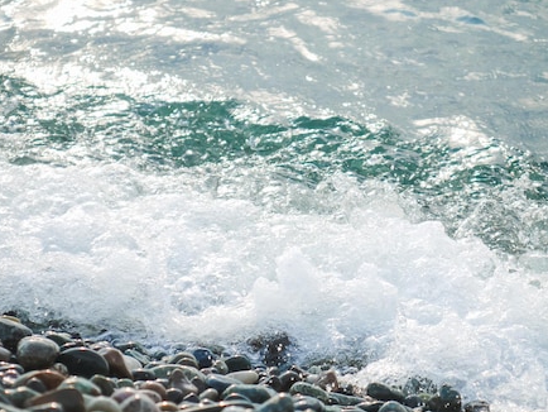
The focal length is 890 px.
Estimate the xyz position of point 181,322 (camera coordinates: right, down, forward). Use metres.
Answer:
(-0.40, 0.51, 3.84)

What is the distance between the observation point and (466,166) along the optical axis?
18.9 ft

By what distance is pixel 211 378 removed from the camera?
122 inches

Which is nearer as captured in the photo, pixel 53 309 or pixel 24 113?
pixel 53 309

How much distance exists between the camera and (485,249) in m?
4.49

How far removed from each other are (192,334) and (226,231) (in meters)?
0.96

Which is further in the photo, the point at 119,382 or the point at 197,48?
the point at 197,48

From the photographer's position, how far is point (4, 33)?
300 inches

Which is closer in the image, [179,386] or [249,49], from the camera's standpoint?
[179,386]

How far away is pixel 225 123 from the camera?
6260mm

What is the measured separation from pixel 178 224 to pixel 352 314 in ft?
3.78

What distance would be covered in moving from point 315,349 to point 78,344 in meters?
1.02

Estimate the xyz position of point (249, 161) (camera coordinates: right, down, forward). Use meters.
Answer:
(-0.16, -0.29, 5.76)

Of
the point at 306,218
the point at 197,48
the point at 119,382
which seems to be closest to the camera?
the point at 119,382

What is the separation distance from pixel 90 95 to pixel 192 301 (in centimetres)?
298

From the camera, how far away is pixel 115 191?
5019 millimetres

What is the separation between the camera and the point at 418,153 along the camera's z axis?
5916 mm

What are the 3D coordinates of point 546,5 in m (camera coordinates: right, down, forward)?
(2.53, -1.86, 8.26)

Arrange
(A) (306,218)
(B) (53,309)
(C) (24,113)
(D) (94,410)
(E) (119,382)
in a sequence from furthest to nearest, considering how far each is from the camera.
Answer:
(C) (24,113) → (A) (306,218) → (B) (53,309) → (E) (119,382) → (D) (94,410)

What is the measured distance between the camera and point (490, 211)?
5.22m

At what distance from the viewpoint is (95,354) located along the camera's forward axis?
304cm

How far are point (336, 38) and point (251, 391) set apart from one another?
5.18m

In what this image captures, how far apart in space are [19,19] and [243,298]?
15.9 feet
